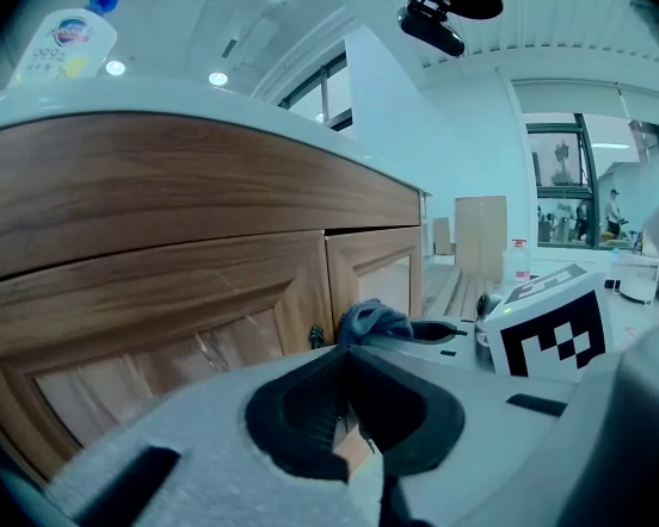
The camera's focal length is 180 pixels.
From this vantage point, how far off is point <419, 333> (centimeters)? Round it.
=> 16 centimeters.
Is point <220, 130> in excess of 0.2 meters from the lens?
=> No.
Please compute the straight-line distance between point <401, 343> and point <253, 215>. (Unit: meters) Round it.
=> 0.15 meters.
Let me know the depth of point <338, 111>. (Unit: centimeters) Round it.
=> 296 centimeters.
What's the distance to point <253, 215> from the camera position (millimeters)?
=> 108 millimeters.
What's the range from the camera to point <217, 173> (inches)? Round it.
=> 4 inches.
